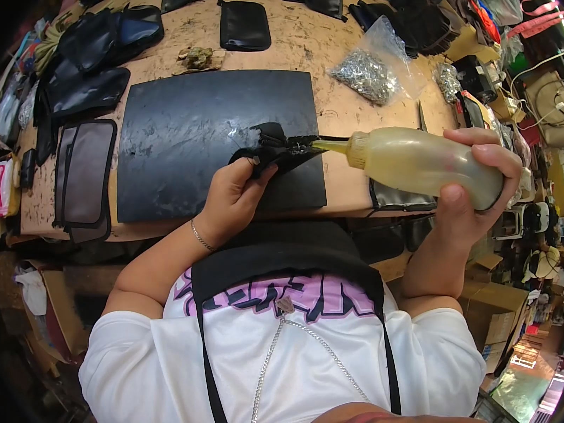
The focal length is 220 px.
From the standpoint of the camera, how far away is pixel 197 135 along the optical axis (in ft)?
1.175

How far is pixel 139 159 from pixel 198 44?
315mm

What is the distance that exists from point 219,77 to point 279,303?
0.419 metres

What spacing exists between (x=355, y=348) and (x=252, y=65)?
0.537 m

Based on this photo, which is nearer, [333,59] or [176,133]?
[176,133]

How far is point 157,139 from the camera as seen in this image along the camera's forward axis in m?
0.344

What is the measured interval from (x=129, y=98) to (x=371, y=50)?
587 mm

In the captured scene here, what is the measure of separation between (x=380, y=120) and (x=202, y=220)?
460 mm

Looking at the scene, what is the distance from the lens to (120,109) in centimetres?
34.1

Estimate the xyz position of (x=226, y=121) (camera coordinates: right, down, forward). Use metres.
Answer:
(-0.105, -0.165, 0.369)

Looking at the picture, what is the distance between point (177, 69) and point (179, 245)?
0.385 metres

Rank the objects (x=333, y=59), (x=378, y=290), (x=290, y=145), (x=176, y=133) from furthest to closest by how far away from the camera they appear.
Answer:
(x=333, y=59) → (x=176, y=133) → (x=378, y=290) → (x=290, y=145)

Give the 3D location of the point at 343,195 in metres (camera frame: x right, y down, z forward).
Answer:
(0.125, -0.034, 0.433)

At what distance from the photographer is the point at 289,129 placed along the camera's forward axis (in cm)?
39.2

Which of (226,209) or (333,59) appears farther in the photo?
(333,59)

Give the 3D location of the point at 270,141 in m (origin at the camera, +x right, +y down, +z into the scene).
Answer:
(-0.008, -0.047, 0.139)

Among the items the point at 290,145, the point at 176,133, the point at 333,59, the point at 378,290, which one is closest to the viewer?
the point at 290,145

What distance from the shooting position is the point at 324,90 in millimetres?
434

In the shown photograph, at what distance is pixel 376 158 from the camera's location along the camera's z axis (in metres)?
0.134

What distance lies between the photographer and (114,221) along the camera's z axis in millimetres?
341

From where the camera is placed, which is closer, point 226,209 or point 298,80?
point 226,209

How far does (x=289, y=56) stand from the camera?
42.1cm

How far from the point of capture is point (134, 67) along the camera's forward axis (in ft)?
1.137
